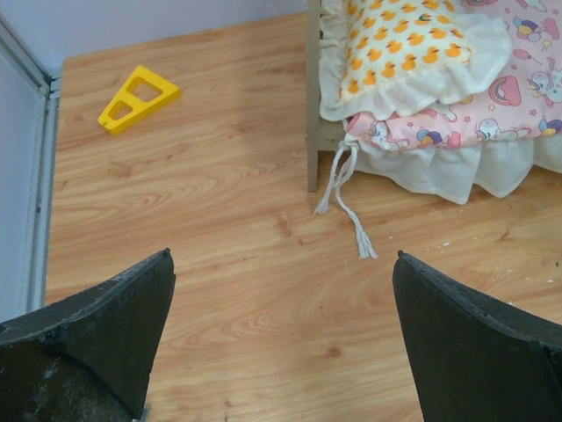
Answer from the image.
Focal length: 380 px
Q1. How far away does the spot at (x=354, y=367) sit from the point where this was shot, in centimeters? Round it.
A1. 42 cm

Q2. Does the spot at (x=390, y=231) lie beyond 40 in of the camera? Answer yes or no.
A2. no

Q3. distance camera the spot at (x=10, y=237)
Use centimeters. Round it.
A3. 54 cm

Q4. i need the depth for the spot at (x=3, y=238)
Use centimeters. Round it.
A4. 53 cm

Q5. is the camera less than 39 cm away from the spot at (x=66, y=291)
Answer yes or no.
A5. no

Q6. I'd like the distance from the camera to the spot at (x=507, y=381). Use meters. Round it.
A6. 0.07 m

